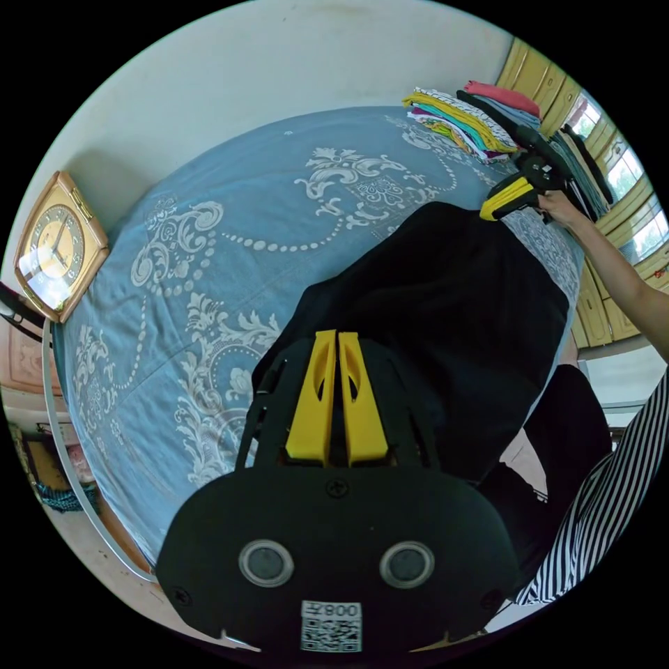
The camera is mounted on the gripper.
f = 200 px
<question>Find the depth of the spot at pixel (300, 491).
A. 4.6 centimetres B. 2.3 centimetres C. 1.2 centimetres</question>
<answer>A</answer>
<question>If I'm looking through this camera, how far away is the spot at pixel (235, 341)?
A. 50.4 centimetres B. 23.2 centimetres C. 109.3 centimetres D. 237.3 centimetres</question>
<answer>B</answer>
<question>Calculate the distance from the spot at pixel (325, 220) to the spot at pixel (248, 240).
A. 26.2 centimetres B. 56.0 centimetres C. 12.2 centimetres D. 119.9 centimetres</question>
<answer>C</answer>
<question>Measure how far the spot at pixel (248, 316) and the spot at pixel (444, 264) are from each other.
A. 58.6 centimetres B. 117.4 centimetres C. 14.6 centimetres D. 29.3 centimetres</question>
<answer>D</answer>
